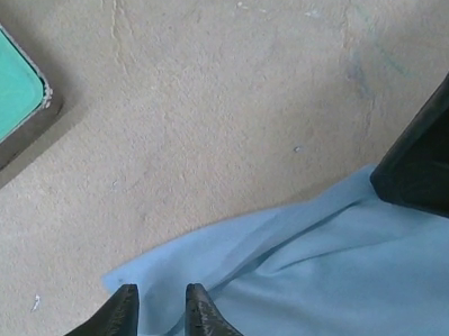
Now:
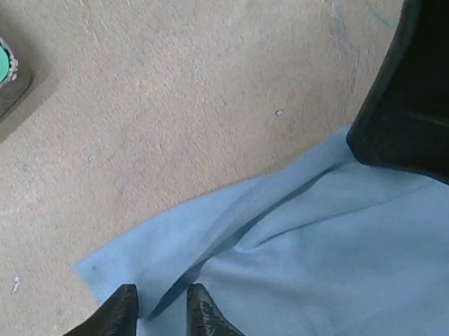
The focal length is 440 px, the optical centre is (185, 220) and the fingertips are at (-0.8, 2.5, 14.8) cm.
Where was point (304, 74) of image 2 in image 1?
[322, 114]
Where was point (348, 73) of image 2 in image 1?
[363, 115]
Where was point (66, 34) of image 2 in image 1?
[97, 64]
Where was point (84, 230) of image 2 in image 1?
[106, 253]
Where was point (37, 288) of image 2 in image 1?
[57, 307]
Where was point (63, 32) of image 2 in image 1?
[94, 62]
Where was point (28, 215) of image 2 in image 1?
[52, 236]
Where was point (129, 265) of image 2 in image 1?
[149, 285]
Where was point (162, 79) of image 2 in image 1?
[187, 111]
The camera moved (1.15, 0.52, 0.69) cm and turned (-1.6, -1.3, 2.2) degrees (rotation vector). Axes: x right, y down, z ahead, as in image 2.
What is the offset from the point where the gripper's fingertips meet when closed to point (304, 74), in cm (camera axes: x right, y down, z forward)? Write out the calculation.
Same point in image 1: (322, 114)
Lens distortion: small
Without the rotation = (322, 114) rotated by (1.6, 1.3, -2.2) degrees = (330, 95)
Disparity in x = 330 - 304 = 26 px
Pixels from centre = 330 - 185 = 145 px
Depth = (focal length × move right - pixels from centre × move ahead) / disparity = (440 × 1.15 - 145 × 0.69) / 26 = (506 - 100.05) / 26 = 405.95 / 26 = 15.6 cm
Right of the camera = (x - centre x) × depth / focal length = (304 - 185) × 15.6 / 440 = 4.2 cm
Down from the camera = (y - centre y) × depth / focal length = (74 - 220) × 15.6 / 440 = -5.2 cm
From the fingertips = (right, down, depth) - fingertips = (4.2, -5.2, 15.6) - (-0.8, 2.5, 14.8) = (5.0, -7.7, 0.8) cm
Is that point where the fingertips would close? no
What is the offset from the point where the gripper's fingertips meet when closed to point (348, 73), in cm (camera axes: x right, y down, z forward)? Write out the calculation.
Same point in image 1: (363, 115)
Lens distortion: small
Without the rotation = (363, 115) rotated by (1.6, 1.3, -2.2) degrees = (372, 94)
Disparity in x = 372 - 348 = 24 px
Pixels from centre = 372 - 185 = 187 px
Depth = (focal length × move right - pixels from centre × move ahead) / disparity = (440 × 1.15 - 187 × 0.69) / 24 = (506 - 129.03) / 24 = 376.97 / 24 = 15.7 cm
Right of the camera = (x - centre x) × depth / focal length = (348 - 185) × 15.7 / 440 = 5.8 cm
Down from the camera = (y - centre y) × depth / focal length = (73 - 220) × 15.7 / 440 = -5.2 cm
From the fingertips = (right, down, depth) - fingertips = (5.8, -5.2, 15.7) - (-0.8, 2.5, 14.8) = (6.6, -7.7, 0.9) cm
Is that point where the fingertips would close? no
